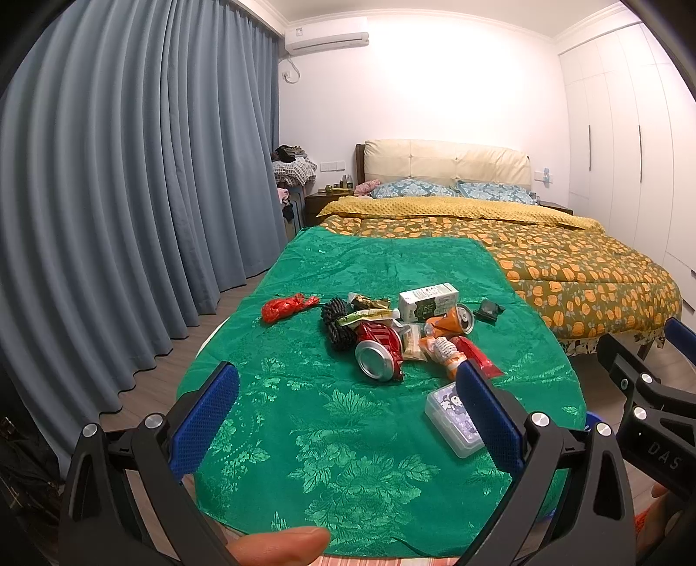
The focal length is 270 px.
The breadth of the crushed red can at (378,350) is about 6.6 cm.
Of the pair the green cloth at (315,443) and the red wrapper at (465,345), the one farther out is the red wrapper.
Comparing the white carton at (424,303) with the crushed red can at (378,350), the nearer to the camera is the crushed red can.
